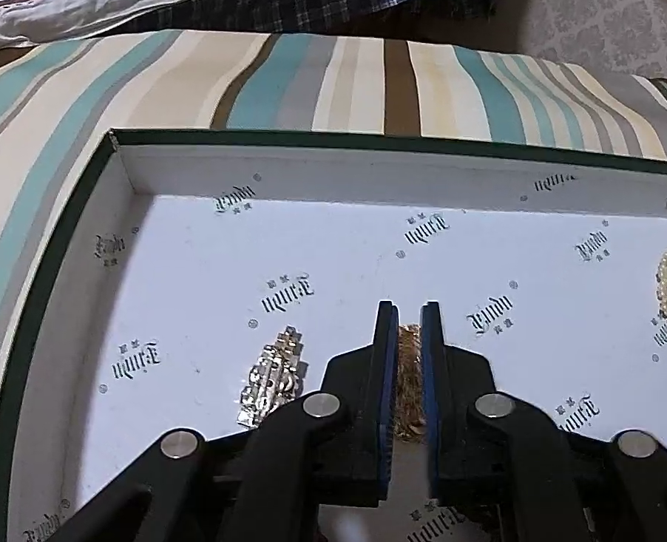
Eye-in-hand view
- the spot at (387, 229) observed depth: 17.4 cm
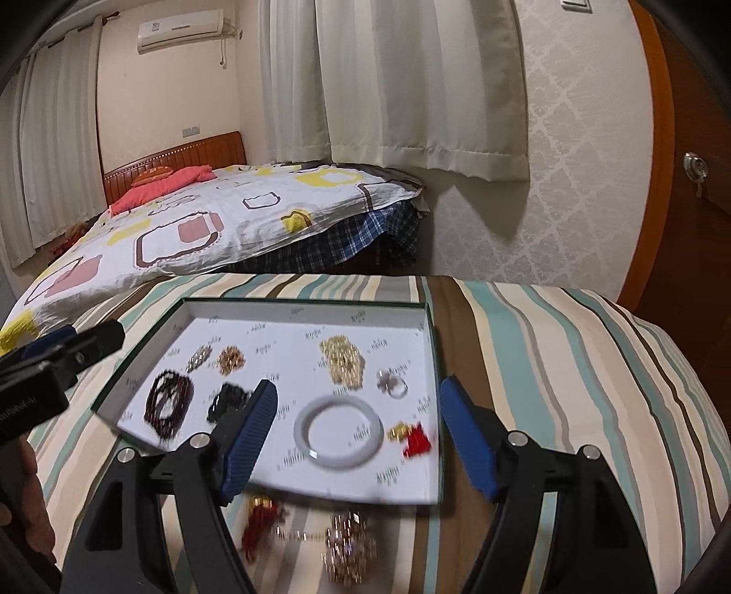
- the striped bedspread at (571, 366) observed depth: 24.4 cm
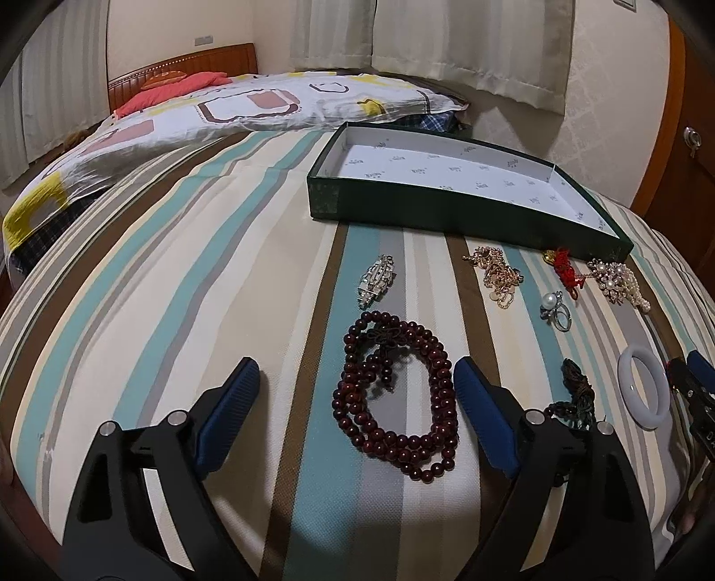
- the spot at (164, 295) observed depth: 14.5 cm
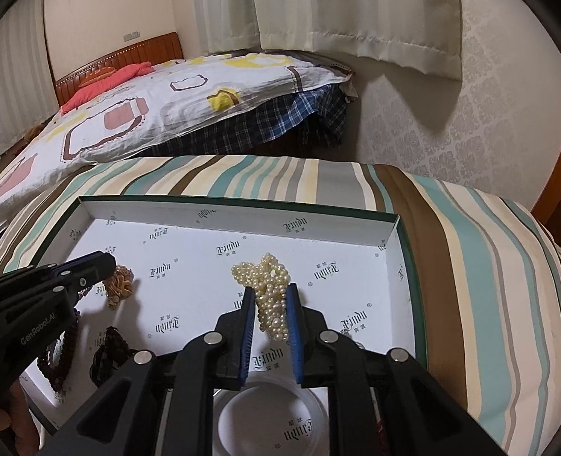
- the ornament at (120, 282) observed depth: 14.9 cm
